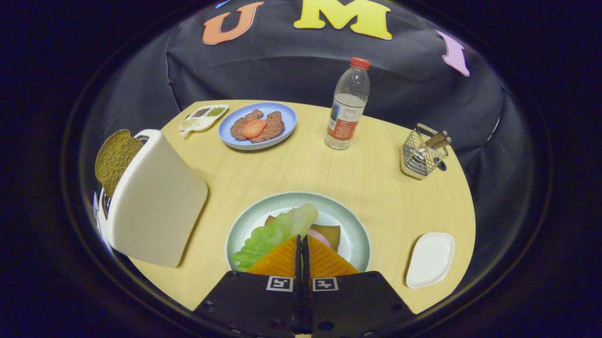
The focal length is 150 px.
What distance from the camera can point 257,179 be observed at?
27.8 centimetres

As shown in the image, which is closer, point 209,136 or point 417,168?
point 417,168

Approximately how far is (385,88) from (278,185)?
1.828 feet

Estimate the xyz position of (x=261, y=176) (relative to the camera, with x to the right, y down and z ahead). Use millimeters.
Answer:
(-85, 10, 284)

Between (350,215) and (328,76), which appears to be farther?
(328,76)

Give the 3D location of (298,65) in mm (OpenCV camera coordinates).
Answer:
(-25, -462, 434)

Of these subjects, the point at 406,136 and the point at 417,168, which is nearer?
the point at 417,168

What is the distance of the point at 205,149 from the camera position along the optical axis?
326 mm

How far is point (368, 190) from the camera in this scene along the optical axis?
273 millimetres

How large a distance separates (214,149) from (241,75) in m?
0.447

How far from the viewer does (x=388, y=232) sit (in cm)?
21.7

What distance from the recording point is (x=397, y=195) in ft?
0.875

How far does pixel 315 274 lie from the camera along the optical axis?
0.239 ft

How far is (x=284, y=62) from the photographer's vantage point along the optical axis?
426 mm

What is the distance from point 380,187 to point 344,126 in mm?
158

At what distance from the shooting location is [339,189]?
27.2 cm

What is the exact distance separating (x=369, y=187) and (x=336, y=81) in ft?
1.536

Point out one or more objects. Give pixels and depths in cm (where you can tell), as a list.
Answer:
- small white tray (430,258)
- leafy greens (275,233)
- water bottle (347,110)
- small seasoning dish (203,117): 39.5 cm
- blue plate (289,126): 36.5 cm
- wire utensil basket (421,154)
